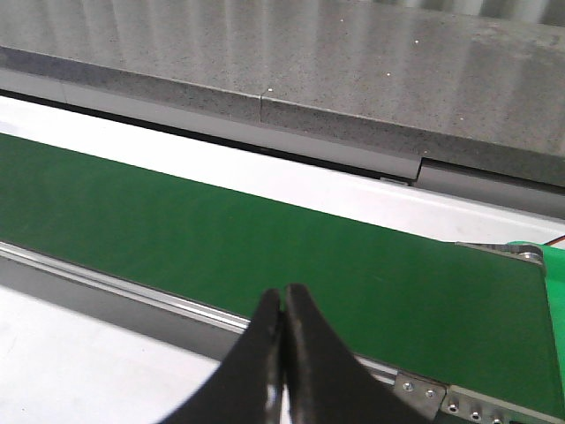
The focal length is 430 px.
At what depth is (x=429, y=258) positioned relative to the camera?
36.0 centimetres

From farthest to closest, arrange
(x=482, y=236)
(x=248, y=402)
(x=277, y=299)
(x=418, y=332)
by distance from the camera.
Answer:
1. (x=482, y=236)
2. (x=418, y=332)
3. (x=277, y=299)
4. (x=248, y=402)

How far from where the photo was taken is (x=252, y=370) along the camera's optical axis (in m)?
0.075

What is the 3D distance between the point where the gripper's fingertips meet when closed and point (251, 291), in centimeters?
21.4

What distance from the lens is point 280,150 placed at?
1.931ft

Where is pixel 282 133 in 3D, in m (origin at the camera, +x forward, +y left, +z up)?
(0.568, 0.004, 0.091)

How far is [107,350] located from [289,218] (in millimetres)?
183

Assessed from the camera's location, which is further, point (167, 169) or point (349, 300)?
point (167, 169)

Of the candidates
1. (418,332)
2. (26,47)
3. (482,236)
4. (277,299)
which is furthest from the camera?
(26,47)

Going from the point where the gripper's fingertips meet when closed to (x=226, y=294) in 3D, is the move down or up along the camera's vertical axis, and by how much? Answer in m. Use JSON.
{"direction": "down", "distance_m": 0.037}

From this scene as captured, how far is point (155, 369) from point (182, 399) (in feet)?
0.108

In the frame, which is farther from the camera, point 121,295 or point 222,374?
point 121,295

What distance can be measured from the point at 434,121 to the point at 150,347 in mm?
389

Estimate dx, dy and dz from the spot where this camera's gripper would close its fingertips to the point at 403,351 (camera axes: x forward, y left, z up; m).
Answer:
(0.177, -0.078, -0.068)

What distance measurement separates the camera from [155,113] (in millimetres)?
620

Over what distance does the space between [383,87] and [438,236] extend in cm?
21.5

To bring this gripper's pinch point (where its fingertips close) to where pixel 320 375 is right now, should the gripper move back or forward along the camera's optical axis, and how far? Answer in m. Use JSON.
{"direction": "back", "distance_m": 0.044}

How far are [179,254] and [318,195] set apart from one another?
220 millimetres

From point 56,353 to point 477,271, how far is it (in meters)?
0.341

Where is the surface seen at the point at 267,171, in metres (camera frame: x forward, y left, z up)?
(0.554, 0.025, 0.040)

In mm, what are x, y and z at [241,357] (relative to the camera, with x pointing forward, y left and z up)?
(80, 8, -28)

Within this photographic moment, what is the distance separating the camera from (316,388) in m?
0.069

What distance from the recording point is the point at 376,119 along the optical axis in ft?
1.666

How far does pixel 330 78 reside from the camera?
58.9 cm

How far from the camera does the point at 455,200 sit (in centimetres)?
52.6

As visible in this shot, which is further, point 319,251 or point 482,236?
point 482,236

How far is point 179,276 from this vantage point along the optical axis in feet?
1.084
